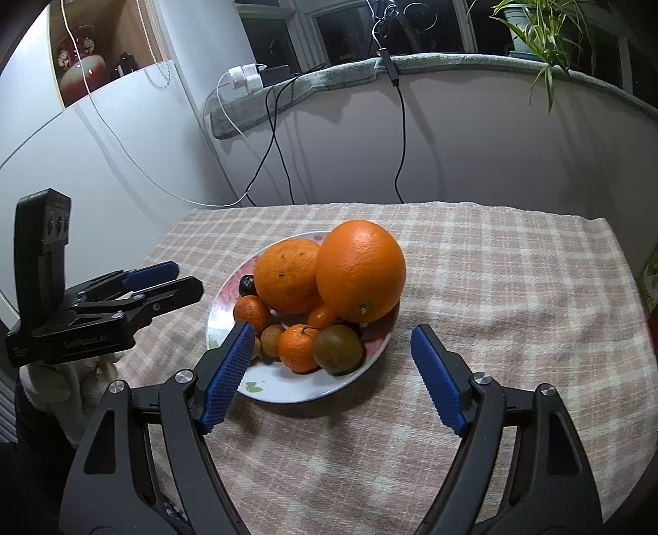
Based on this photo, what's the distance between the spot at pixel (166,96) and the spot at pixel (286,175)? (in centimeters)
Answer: 38.5 centimeters
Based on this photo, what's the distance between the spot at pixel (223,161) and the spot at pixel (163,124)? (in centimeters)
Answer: 21.0 centimeters
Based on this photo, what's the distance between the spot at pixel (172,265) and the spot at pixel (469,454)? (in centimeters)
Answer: 25.7 centimeters
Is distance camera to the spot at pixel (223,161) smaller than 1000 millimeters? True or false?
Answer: True
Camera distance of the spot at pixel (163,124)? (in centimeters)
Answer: 44.1 centimeters
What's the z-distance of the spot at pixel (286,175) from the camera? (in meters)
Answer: 0.576 meters
